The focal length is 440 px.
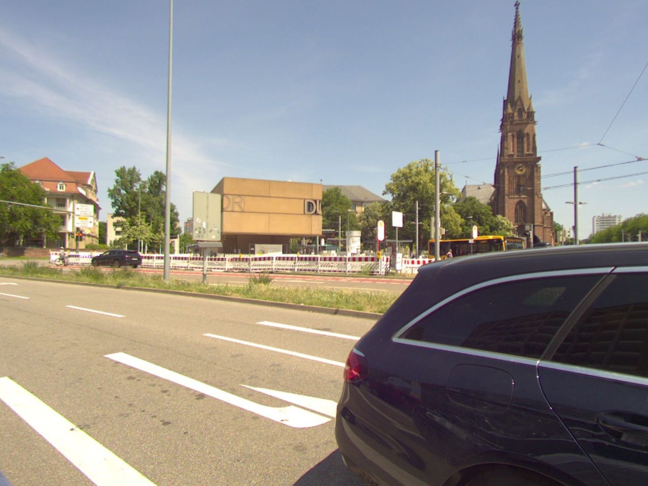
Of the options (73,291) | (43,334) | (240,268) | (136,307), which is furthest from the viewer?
(240,268)

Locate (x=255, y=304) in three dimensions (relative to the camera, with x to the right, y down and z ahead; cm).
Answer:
(-175, 150, 1105)

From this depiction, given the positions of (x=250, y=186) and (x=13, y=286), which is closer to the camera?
(x=13, y=286)

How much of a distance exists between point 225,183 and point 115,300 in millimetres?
26155

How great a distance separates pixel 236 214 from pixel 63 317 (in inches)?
1144

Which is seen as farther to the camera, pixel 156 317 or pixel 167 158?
pixel 167 158

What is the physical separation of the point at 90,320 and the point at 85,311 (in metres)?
1.72

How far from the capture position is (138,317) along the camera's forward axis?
31.4 ft

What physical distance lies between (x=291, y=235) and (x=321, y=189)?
5020 millimetres

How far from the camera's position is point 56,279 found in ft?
69.0

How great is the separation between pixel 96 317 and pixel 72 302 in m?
3.33

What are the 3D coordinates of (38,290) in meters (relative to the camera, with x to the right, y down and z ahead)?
(-10.53, 1.70, 16.17)

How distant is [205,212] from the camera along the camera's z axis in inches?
596

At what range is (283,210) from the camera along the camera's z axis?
39733 millimetres

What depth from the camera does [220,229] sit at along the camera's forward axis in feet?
51.8

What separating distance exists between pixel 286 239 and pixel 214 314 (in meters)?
34.3

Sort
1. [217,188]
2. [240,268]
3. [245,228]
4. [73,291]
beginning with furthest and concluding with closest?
[217,188] > [245,228] > [240,268] > [73,291]

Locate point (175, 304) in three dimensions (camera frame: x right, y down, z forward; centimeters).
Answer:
(-397, 156, 1163)

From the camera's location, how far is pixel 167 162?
16.6 meters

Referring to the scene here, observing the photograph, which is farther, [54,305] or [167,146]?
[167,146]

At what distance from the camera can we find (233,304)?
37.7 feet

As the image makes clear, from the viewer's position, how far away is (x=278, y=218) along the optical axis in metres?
39.5

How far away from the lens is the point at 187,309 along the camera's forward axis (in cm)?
1064
